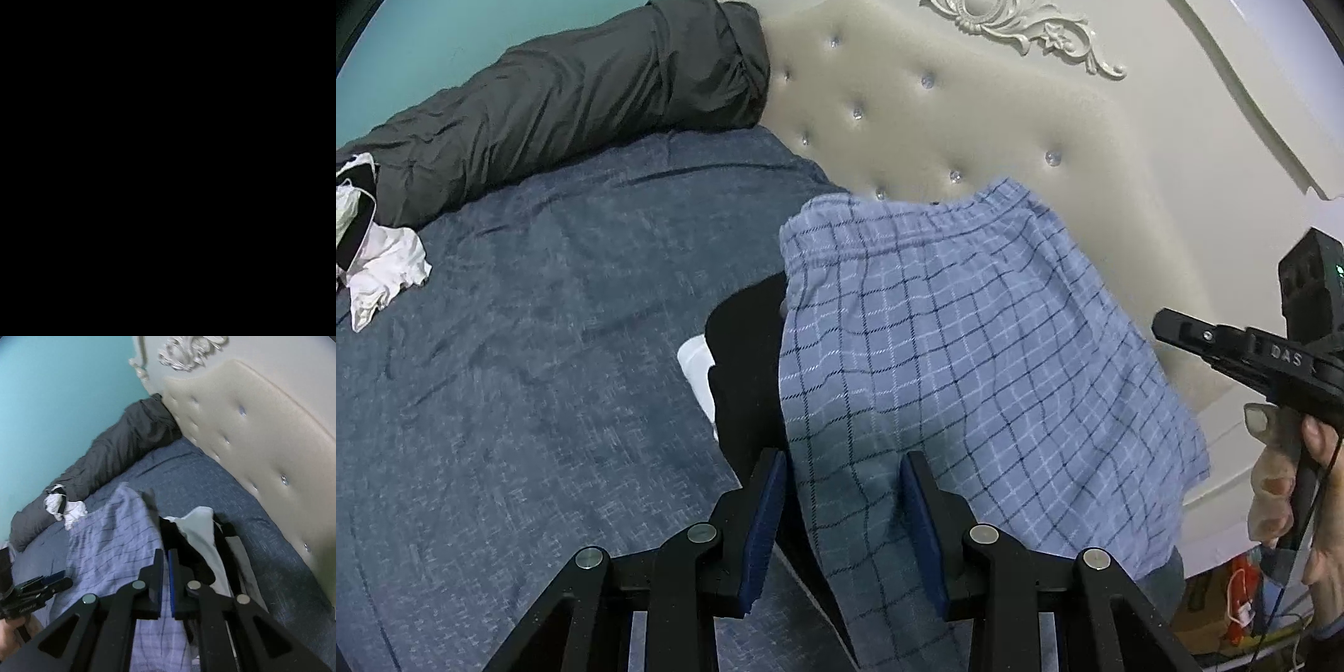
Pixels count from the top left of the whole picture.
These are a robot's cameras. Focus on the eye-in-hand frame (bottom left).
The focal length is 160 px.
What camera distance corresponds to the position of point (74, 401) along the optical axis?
0.766 m

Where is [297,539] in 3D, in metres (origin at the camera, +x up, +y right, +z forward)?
(-0.067, 0.258, 0.231)

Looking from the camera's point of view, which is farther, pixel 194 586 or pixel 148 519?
pixel 148 519

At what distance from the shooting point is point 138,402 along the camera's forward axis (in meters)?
0.707

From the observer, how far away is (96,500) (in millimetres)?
831

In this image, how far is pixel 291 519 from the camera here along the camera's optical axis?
9.06 inches

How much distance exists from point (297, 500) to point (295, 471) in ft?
0.176

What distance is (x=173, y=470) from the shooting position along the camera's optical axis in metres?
0.641

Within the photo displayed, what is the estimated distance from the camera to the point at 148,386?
2.665 ft

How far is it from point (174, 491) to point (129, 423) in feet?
1.542

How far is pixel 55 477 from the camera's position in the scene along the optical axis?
1.043 metres

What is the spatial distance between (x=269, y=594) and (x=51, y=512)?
1189 mm

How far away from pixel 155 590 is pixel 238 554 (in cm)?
26.2

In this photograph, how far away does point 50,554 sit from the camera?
0.729m

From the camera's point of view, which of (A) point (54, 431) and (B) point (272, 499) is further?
(A) point (54, 431)

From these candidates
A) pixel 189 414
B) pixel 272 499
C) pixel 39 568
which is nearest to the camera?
pixel 272 499

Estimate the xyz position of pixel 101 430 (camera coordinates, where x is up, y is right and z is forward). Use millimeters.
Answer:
(522, -464, 961)

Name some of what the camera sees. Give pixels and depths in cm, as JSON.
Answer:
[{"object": "black-and-white garment", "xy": [192, 532], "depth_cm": 28.9}]
